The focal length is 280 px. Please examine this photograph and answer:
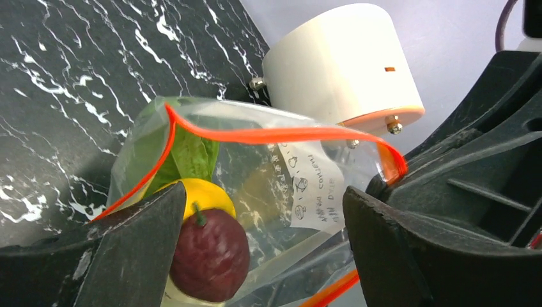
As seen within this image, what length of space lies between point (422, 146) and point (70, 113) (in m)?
0.33

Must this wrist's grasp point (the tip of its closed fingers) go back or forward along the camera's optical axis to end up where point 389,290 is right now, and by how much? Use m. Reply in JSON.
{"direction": "back", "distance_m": 0.059}

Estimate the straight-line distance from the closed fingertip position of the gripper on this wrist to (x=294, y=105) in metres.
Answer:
0.31

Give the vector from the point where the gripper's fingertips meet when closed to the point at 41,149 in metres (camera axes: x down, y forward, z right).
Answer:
(-0.025, 0.119, -0.219)

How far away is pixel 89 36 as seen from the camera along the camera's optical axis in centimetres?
33.3

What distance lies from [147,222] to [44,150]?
9.57 inches

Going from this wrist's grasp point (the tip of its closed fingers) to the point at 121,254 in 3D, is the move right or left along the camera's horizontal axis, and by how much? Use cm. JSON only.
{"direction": "left", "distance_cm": 4.4}

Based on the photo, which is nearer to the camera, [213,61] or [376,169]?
[376,169]

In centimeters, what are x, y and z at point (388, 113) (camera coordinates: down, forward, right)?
(-6.0, 38.4, 17.1)

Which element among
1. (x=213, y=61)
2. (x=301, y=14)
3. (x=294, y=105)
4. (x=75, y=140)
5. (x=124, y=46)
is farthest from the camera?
(x=301, y=14)

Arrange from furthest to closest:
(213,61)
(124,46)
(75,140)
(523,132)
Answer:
(213,61)
(124,46)
(75,140)
(523,132)

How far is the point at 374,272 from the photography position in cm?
10.3

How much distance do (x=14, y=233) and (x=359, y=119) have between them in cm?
39.5

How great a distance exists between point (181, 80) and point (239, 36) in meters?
0.20

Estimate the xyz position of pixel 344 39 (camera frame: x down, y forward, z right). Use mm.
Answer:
(-168, 397, 114)

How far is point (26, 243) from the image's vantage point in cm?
24.3

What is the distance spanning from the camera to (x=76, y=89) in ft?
1.01

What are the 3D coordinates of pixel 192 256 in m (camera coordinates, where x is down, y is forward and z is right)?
(0.061, 0.168, -0.045)

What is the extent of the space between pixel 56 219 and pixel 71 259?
25.5 cm

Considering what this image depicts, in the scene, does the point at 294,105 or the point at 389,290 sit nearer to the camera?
the point at 389,290

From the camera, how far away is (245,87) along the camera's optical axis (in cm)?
52.5

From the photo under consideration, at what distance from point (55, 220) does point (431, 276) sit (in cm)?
31.3

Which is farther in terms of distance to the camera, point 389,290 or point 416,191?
point 416,191

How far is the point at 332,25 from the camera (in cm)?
40.2

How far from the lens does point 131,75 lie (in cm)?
36.1

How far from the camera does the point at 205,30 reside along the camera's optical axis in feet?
1.59

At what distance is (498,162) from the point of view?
13.9 cm
